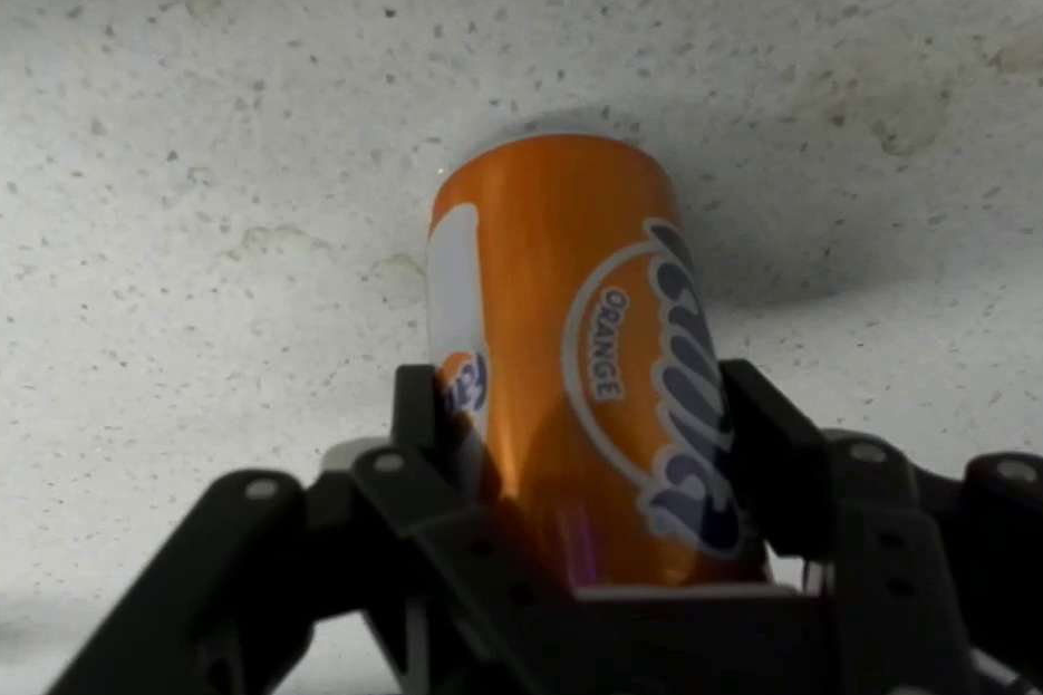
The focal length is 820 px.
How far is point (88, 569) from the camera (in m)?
0.32
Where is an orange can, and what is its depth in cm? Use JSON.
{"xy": [568, 335], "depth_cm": 13.6}
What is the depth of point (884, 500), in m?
0.11
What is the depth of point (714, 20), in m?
0.16
